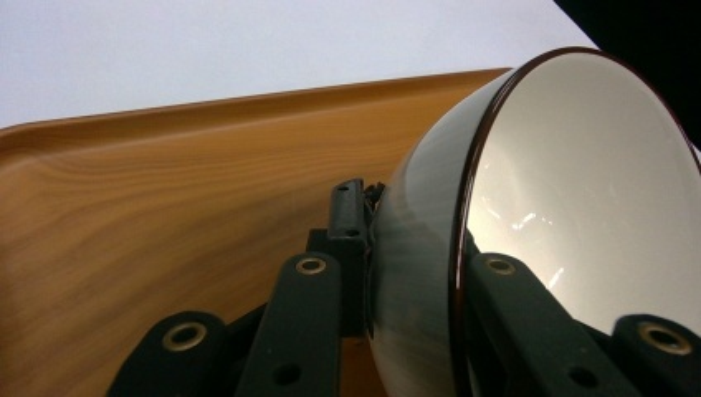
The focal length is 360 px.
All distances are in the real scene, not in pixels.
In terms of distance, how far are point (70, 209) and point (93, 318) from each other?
4.3 centimetres

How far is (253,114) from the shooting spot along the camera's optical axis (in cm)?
18.6

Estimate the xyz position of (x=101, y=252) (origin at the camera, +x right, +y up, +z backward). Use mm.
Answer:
(-92, -20, -132)

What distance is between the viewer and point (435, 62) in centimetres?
29.2

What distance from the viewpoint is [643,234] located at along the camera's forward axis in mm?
164

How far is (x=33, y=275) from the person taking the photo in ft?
0.396

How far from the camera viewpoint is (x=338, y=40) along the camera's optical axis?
10.09 inches

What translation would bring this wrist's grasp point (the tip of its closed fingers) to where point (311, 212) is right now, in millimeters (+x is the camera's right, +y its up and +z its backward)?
(-29, -5, -63)

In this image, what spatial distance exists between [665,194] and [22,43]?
298mm

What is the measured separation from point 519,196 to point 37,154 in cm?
21.0

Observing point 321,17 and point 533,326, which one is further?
point 321,17

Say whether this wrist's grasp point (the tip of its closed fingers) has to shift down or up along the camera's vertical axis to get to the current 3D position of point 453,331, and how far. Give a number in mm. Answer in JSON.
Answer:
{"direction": "down", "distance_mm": 23}

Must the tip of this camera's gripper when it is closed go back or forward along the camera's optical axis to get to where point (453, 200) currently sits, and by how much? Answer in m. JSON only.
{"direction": "back", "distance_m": 0.035}

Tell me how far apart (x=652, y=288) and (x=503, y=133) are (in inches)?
3.85

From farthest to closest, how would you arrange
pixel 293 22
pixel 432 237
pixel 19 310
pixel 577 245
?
pixel 293 22 → pixel 577 245 → pixel 19 310 → pixel 432 237

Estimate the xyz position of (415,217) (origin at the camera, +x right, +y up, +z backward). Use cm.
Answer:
(1.5, -0.4, -8.5)

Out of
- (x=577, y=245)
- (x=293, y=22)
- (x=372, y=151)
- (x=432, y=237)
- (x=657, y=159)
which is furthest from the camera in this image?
(x=293, y=22)

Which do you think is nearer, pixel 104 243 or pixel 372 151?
pixel 104 243

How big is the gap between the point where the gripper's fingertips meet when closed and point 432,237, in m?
0.035

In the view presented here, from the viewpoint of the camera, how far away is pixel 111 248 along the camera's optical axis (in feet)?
0.438

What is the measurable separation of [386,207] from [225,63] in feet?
0.509

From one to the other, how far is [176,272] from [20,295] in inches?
1.81

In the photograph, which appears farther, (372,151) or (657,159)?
(372,151)

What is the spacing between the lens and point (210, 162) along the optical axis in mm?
167

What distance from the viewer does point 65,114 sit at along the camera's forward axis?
0.154 m

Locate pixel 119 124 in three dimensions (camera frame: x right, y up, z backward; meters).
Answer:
(-0.099, 0.032, -0.152)

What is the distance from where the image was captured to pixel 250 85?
0.203m
